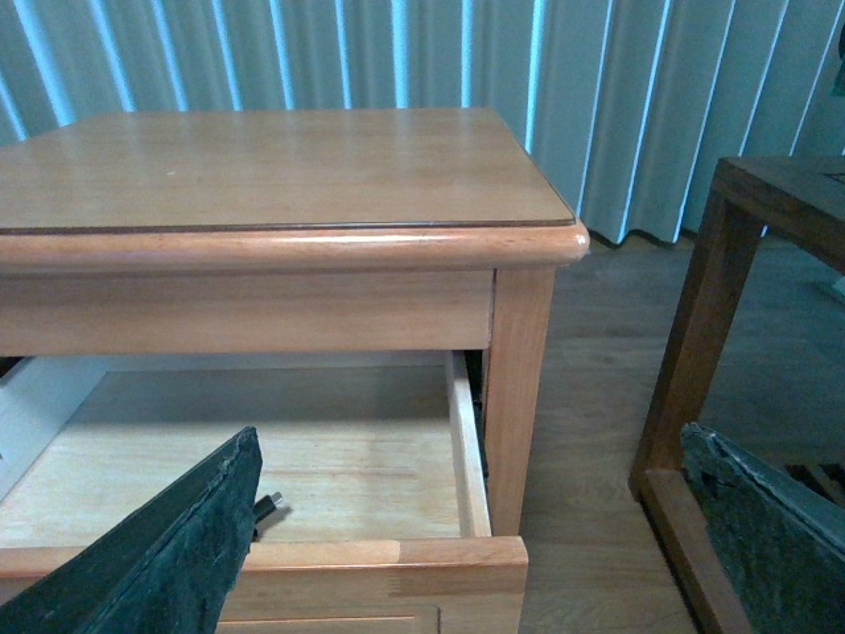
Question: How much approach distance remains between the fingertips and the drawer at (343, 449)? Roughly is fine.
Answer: ~24 centimeters.

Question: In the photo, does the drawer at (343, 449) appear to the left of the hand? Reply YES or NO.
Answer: YES.

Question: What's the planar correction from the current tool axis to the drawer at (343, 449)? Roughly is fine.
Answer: Left 7 centimeters; down 23 centimeters.

